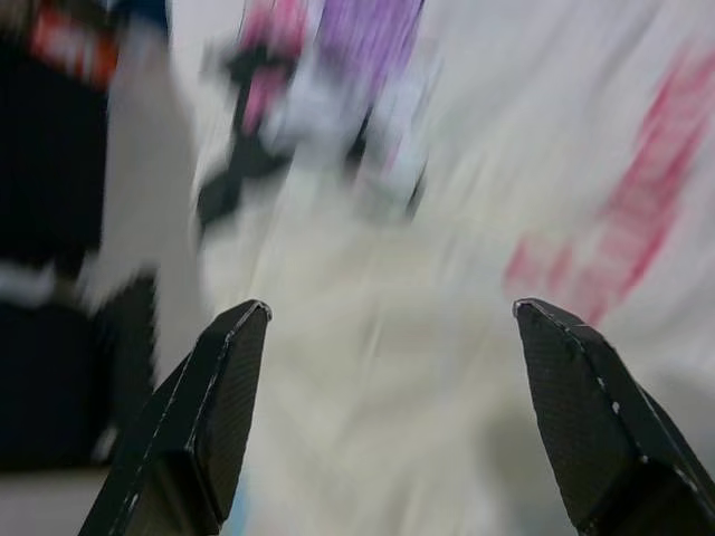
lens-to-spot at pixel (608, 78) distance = 0.17 m
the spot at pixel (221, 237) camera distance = 0.28 m
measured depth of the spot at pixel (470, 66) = 0.22 m
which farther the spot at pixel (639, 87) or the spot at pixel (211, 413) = The spot at pixel (639, 87)
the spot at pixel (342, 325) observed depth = 0.19 m
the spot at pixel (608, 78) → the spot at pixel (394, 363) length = 0.14 m
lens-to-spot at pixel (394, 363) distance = 0.18 m
